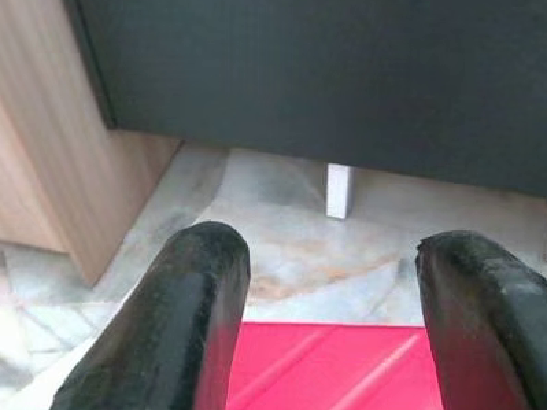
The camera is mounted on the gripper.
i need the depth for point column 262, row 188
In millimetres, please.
1105 millimetres.
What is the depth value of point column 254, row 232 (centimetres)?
102.4 centimetres.
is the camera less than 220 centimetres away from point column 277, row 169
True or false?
True.
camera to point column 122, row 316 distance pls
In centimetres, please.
7.0 centimetres.
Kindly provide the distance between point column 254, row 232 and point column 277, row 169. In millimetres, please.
178 millimetres.
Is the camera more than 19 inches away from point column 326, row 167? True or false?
True.
